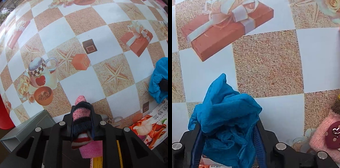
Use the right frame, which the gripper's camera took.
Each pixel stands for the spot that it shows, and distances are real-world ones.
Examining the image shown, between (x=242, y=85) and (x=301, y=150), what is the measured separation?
0.100m

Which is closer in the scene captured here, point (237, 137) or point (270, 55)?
point (237, 137)

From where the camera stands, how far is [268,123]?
14.4 centimetres

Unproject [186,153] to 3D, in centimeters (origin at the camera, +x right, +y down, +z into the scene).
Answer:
(-3.8, 4.1, 6.6)

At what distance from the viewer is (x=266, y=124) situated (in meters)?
0.144

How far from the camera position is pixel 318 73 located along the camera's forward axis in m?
0.132

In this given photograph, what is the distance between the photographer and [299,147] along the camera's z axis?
144mm

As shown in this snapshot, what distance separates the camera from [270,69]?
13.7cm

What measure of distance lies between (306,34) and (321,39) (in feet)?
0.052

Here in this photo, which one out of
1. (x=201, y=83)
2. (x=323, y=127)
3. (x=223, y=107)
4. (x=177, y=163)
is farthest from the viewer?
(x=201, y=83)

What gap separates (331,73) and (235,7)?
12.0 cm

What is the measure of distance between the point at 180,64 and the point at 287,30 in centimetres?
12.4

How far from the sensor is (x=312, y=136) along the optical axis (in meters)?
0.140

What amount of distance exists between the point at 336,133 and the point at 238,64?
118mm

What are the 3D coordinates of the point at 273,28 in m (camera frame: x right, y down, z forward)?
(0.019, -0.054, 0.131)

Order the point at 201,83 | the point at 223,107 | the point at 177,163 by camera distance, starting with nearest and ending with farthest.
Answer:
the point at 177,163, the point at 223,107, the point at 201,83

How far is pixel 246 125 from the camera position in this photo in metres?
0.105

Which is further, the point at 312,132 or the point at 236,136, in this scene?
the point at 312,132

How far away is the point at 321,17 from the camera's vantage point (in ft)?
0.406

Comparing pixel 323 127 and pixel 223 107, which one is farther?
pixel 323 127

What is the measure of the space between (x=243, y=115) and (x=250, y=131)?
0.018 metres

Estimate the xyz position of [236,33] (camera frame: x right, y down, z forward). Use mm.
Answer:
(-19, -51, 135)

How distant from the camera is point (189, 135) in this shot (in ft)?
0.265
